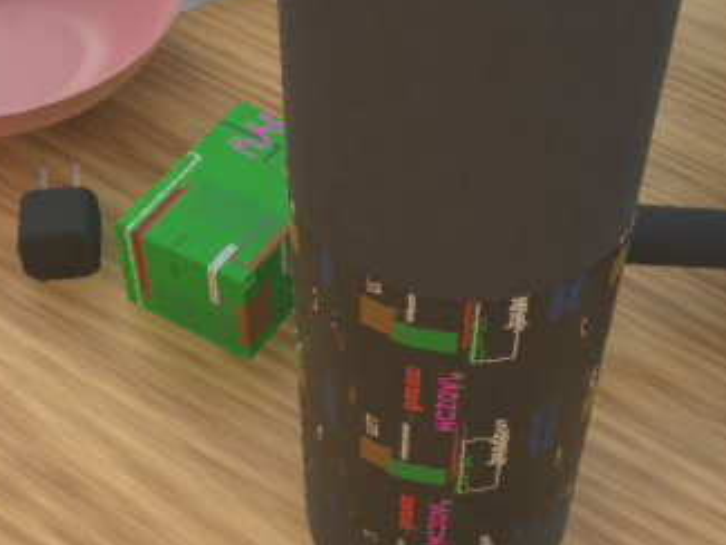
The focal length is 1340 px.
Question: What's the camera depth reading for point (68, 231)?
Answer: around 19.5 in

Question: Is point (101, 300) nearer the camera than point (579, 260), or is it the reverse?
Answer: point (579, 260)

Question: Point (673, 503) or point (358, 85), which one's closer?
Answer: point (358, 85)

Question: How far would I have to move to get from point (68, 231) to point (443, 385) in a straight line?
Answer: around 8.4 in

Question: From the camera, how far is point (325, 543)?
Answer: around 16.7 in

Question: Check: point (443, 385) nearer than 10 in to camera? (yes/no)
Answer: no

